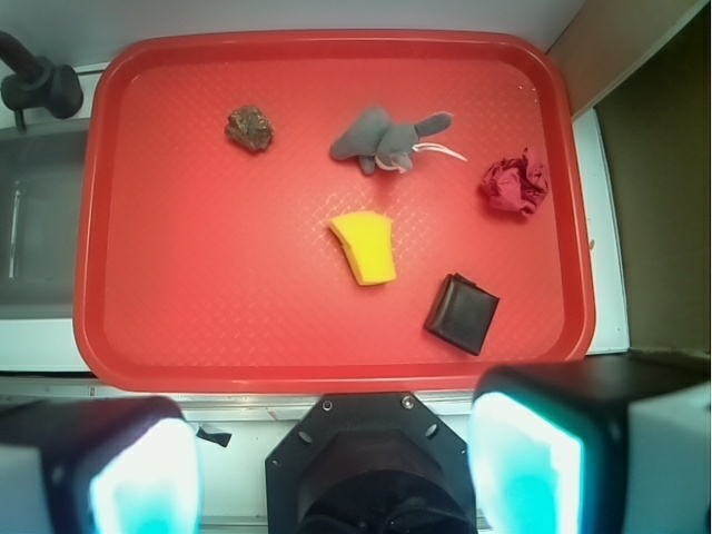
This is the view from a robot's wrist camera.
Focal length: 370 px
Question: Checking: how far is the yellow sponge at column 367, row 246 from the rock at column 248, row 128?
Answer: approx 0.133 m

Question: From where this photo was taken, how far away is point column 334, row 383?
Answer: Maybe 0.263 m.

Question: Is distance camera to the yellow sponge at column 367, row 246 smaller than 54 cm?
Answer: Yep.

